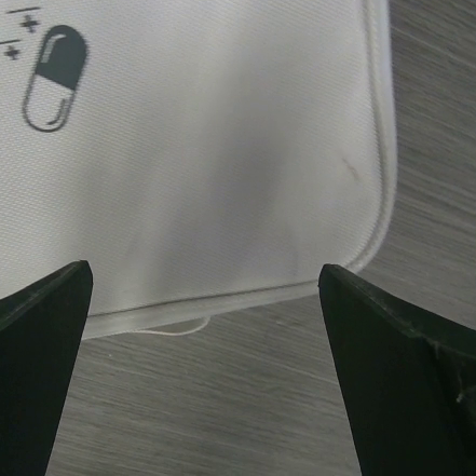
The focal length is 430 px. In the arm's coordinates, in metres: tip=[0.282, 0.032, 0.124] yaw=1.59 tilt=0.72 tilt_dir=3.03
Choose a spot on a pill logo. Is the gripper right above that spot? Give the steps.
Pill logo: at (58, 68)
Spot straight below the gripper: (197, 254)
Error right in the image ≈ -0.052 m
Error up in the image ≈ 0.072 m
Image right, in the arm's axes = (cos(yaw), sin(yaw)) = (cos(1.59), sin(1.59)) = (-0.019, 1.000)
Image up, in the arm's axes = (-sin(yaw), cos(yaw)) = (-1.000, -0.019)
Move = error right · image right + error up · image up = -0.052 · (-0.019, 1.000) + 0.072 · (-1.000, -0.019) = (-0.071, -0.053) m
Goal = tip + move = (0.282, 0.032) + (-0.071, -0.053) = (0.211, -0.021) m
Length of the move = √((-0.071)² + (-0.053)²) = 0.089 m
Lined up (within 0.02 m)? 0.089 ≥ 0.02, so no
